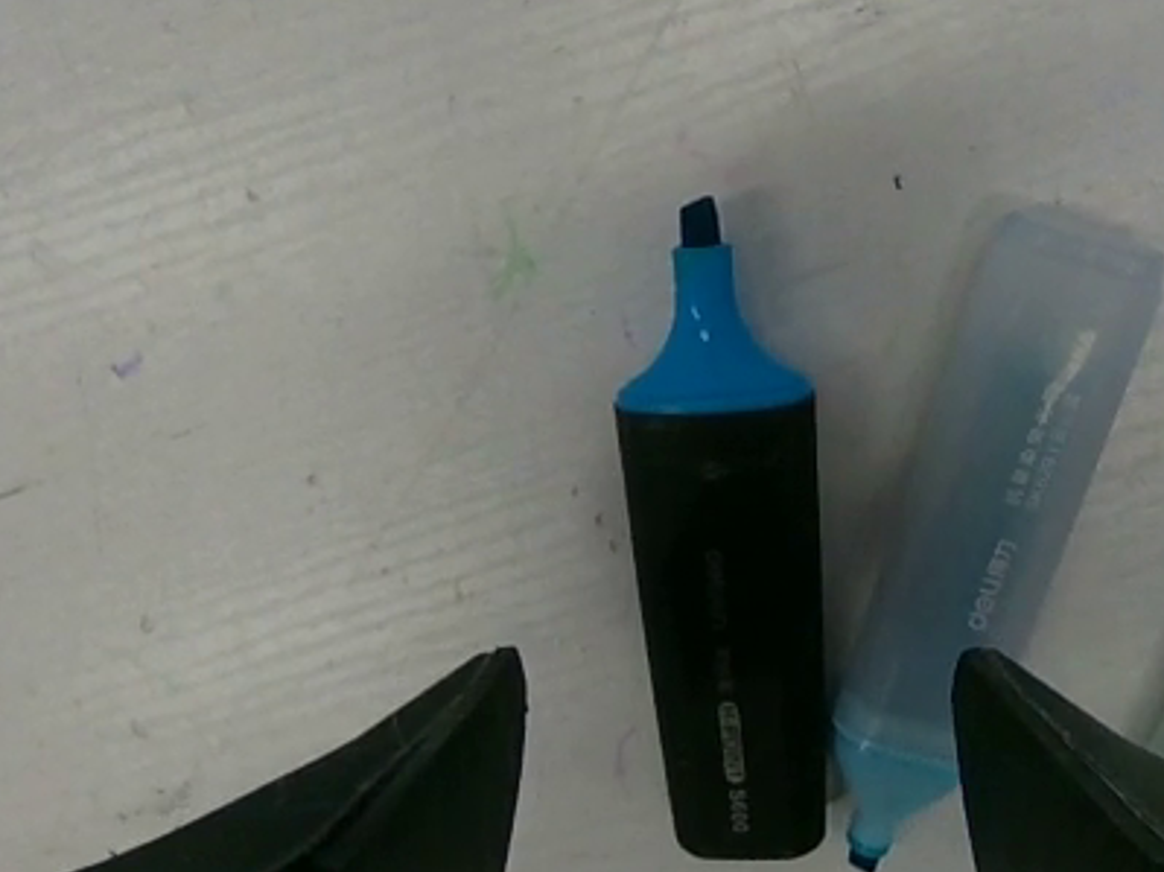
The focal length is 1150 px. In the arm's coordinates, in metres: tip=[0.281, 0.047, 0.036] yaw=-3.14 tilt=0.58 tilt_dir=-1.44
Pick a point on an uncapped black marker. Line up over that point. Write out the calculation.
Uncapped black marker: at (724, 616)
Where the gripper would land: (743, 594)
Gap right in the image ≈ -0.002 m
Gap up in the image ≈ -0.004 m
Image right, in the arm's axes = (cos(yaw), sin(yaw)) = (cos(-3.14), sin(-3.14)) = (-1.000, -0.002)
Image up, in the arm's axes = (-sin(yaw), cos(yaw)) = (0.002, -1.000)
Move = gap right * image right + gap up * image up = -0.002 * (-1.000, -0.002) + (-0.004) * (0.002, -1.000) = (0.002, 0.004) m
New position = tip + move = (0.281, 0.047) + (0.002, 0.004) = (0.283, 0.051) m
Distance to move = sqrt(0.002^2 + 0.004^2) = 0.004 m
Lined up to begin with (within 0.02 m)? 0.004 < 0.02, so yes
